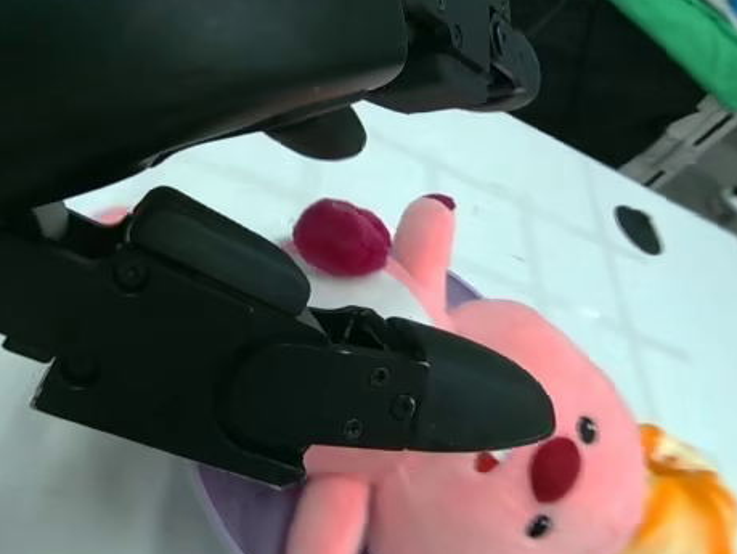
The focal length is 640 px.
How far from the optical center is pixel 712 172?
2613 mm

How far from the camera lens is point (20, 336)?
3.18 inches

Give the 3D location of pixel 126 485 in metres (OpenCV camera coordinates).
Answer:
(-0.090, 0.078, 0.248)

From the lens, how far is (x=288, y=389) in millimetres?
100

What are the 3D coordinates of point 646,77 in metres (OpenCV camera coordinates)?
(0.383, -0.275, 0.835)

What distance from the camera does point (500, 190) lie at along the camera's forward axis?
502 millimetres

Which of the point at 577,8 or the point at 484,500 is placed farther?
the point at 577,8

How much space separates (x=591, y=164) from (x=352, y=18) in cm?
58.5

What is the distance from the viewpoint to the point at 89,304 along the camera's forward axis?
0.084 m

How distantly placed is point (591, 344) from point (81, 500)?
1.098 feet

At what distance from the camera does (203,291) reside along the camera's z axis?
0.092 metres

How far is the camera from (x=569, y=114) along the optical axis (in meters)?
0.886

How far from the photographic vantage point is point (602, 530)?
0.179 meters

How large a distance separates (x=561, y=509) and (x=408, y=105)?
0.118m

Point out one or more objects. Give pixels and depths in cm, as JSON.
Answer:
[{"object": "plate", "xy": [243, 546], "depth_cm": 20.7}, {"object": "doll", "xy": [508, 498], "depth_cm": 17.3}]

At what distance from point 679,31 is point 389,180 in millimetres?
579

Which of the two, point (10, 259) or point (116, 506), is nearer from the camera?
point (10, 259)

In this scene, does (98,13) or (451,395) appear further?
(451,395)
